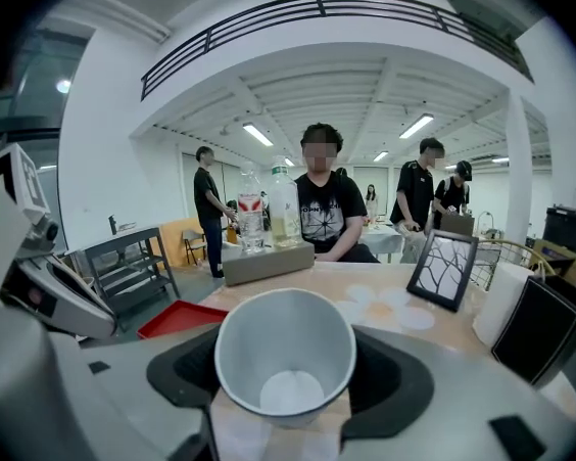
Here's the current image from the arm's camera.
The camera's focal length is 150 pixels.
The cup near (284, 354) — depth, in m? Estimated at 0.111m.
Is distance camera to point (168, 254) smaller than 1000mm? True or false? False.
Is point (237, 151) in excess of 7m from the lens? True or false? False.
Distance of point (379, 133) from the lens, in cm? The depth is 335.0cm.
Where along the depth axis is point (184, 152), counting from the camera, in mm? Estimated at 2922mm.
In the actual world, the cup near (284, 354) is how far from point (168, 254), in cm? About 323.8cm.
